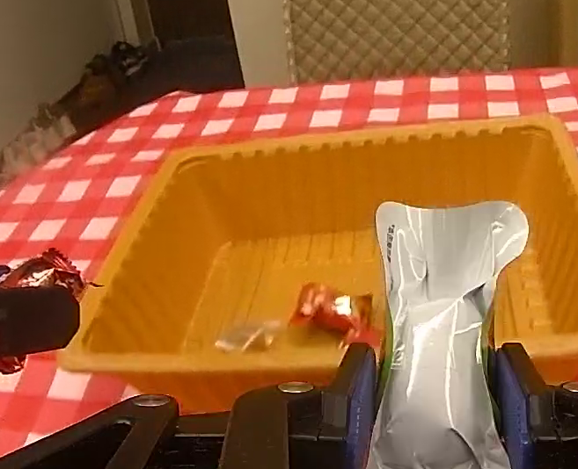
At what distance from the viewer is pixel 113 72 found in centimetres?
297.0

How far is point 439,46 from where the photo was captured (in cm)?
117.7

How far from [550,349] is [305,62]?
1.074 m

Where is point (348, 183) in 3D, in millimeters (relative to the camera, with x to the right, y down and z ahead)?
(40, -35, 443)

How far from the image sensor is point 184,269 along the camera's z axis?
1.395 feet

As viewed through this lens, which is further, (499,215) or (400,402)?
(499,215)

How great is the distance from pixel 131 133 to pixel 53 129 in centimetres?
210.9

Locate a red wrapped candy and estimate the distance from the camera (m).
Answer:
(332, 307), 0.368 m

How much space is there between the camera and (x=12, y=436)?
360 millimetres

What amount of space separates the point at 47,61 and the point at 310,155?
8.483 feet

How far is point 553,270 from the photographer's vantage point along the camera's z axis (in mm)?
356

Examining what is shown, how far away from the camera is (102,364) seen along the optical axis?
297 mm

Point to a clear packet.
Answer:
(248, 338)

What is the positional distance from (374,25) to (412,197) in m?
0.837

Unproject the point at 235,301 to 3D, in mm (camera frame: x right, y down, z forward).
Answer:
(-35, 43, 420)

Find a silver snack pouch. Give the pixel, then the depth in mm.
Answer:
(446,341), 137 mm

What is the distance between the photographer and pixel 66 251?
51.3 cm

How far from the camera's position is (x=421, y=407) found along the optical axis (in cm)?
12.5

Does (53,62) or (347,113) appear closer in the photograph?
(347,113)

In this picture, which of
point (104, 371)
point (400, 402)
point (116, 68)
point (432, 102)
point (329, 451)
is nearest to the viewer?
point (329, 451)
